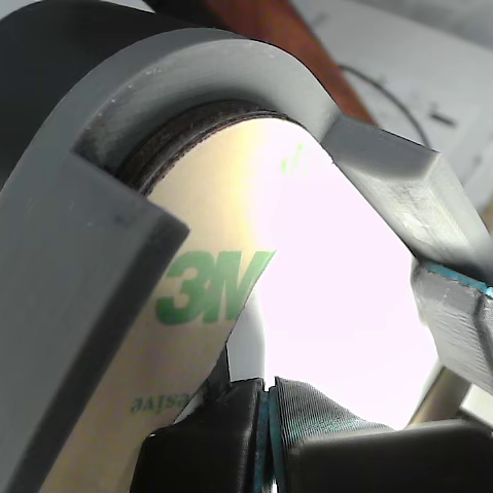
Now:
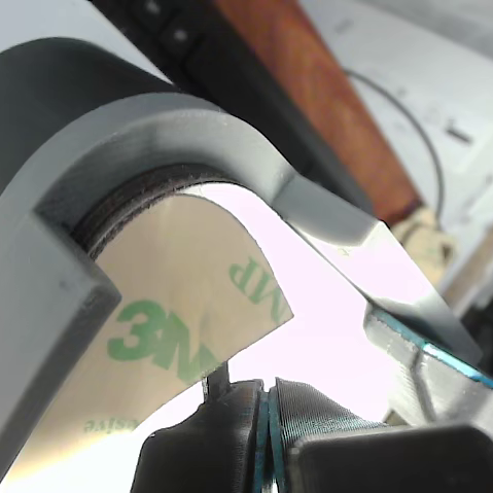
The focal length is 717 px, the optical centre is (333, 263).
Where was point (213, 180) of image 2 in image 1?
[265, 114]
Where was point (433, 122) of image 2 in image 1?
[417, 108]
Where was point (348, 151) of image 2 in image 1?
hidden
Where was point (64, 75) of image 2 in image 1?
[86, 24]
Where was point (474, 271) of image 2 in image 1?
hidden
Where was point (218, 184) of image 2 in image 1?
[270, 119]
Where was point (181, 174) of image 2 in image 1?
[231, 108]
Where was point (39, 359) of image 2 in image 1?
[94, 310]
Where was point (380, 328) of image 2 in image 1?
[432, 280]
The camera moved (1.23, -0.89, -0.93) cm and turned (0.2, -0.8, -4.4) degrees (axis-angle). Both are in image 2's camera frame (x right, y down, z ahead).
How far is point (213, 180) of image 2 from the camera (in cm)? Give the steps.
Match in image 1: (265, 114)
Lens distortion: small
With the camera's turn undone = (265, 114) rotated by (-0.2, 0.8, 4.4) degrees = (287, 112)
Parallax in x = 287 - 213 = 74 px
Pixels from centre = 287 - 333 = -46 px
Depth = (focal length * move right - pixels from centre * move ahead) / parallax = (717 * 1.23 - (-46) * (-0.93)) / 74 = (881.91 - 42.78) / 74 = 839.13 / 74 = 11.3 cm
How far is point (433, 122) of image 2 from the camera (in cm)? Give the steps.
Match in image 1: (417, 108)
Lens distortion: small
With the camera's turn undone = (417, 108) rotated by (-0.2, 0.8, 4.4) degrees = (439, 118)
Parallax in x = 439 - 433 = 6 px, too small to triangulate
Depth ~ 182.1 cm
